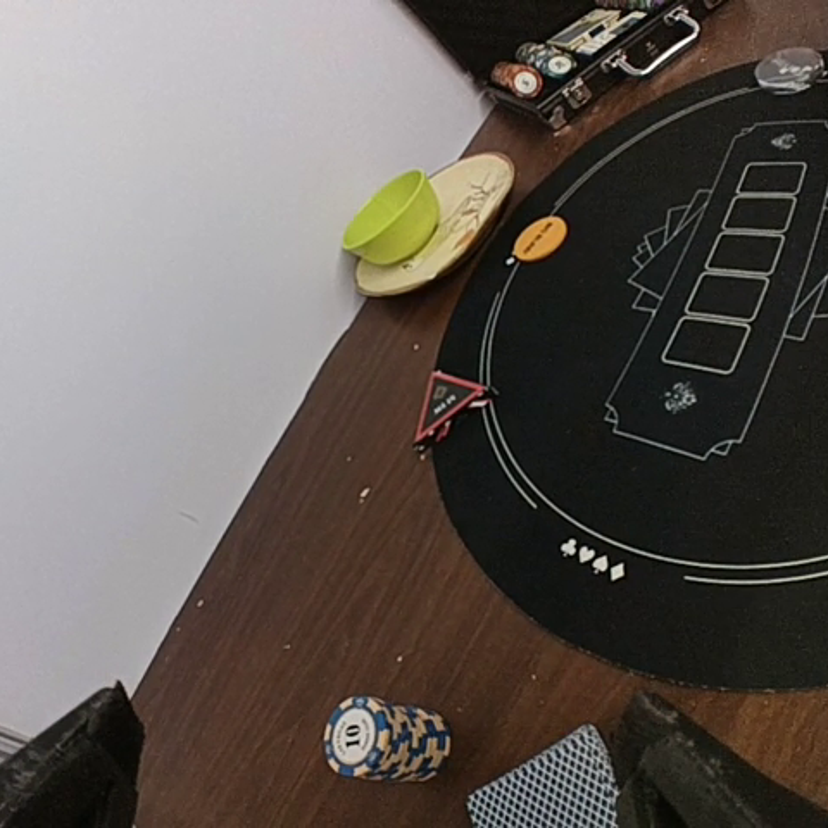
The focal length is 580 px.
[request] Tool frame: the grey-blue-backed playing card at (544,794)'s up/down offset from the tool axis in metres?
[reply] 0.133 m down
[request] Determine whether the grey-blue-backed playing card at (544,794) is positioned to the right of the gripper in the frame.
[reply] yes
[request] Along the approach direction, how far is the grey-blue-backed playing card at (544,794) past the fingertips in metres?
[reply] approximately 0.059 m
